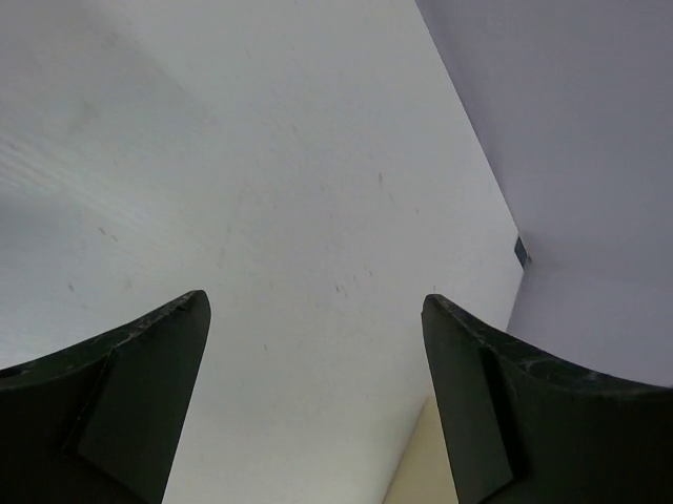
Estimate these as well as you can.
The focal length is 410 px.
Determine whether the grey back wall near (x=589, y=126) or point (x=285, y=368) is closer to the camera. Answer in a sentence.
Between the grey back wall near (x=589, y=126) and point (x=285, y=368), the one more in the foreground is point (x=285, y=368).
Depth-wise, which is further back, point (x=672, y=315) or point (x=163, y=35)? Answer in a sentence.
Between point (x=672, y=315) and point (x=163, y=35), the greater distance from the camera belongs to point (x=672, y=315).
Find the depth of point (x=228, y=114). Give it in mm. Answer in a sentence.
The distance between the lens and point (x=228, y=114) is 272 millimeters.
